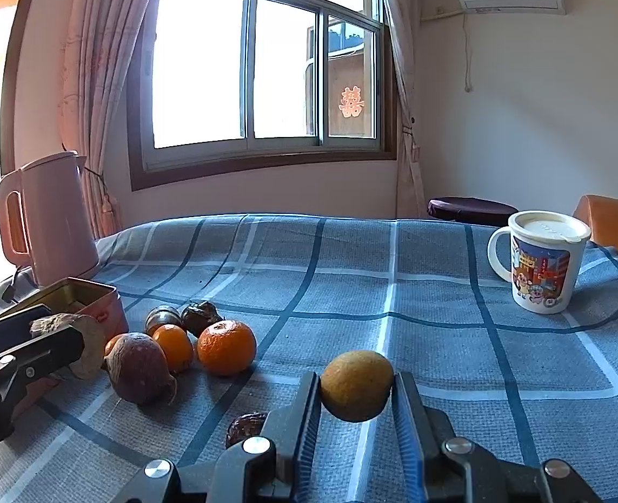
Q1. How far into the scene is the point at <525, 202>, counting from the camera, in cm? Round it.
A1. approx. 202 centimeters

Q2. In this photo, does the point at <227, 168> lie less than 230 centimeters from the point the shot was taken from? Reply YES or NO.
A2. YES

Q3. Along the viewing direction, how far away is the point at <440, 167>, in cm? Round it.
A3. approx. 243 centimeters

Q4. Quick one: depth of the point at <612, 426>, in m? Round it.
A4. approx. 0.13 meters

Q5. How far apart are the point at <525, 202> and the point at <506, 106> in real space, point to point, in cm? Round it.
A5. approx. 72 centimeters

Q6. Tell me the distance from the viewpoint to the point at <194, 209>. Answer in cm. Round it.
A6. approx. 140 centimeters

